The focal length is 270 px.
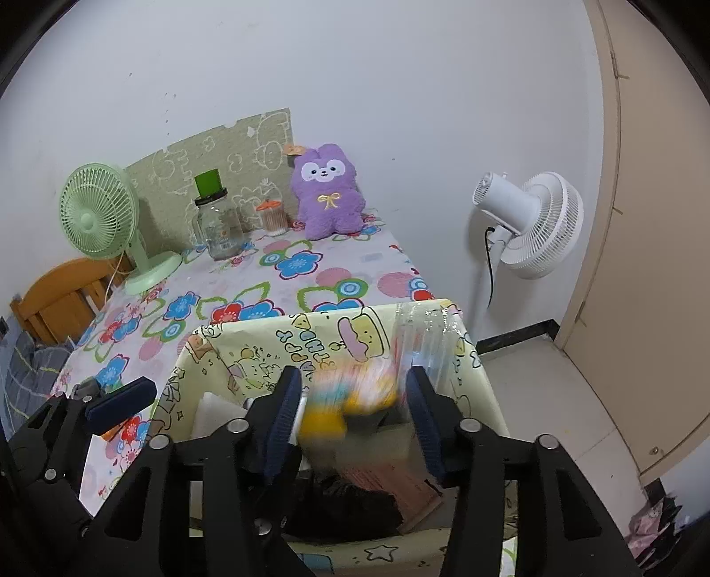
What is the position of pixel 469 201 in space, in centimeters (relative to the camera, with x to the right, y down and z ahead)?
(32.8, -28.9, 68.0)

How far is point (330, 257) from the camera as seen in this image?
46.4cm

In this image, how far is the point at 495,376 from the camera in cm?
102.7

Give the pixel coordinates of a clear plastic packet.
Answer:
(425, 341)

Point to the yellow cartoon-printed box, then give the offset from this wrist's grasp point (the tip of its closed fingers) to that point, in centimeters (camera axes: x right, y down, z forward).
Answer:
(249, 341), offset (-7.7, -0.9, 6.1)

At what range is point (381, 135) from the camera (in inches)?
21.78

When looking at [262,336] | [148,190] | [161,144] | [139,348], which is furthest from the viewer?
[148,190]

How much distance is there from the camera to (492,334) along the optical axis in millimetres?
1036

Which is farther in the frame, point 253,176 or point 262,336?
point 253,176

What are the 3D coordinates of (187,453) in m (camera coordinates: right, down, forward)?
(-0.051, 0.046, 0.064)

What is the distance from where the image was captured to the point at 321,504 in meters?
0.121

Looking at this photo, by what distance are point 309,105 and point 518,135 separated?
575 millimetres

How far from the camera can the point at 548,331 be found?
3.639ft

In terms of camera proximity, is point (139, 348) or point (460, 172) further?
point (460, 172)

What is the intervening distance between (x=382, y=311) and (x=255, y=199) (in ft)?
1.827

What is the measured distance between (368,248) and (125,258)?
27.62 inches

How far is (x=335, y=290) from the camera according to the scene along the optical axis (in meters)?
0.379

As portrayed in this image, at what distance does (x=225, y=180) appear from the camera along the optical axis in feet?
1.829

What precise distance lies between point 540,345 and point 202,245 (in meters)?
1.430
